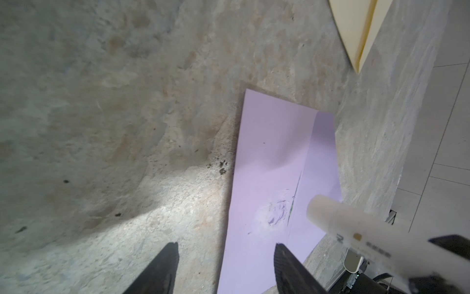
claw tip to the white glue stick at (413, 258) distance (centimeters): 9.5
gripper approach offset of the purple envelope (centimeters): 9.1
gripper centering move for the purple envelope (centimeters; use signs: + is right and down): (6.5, -0.4)
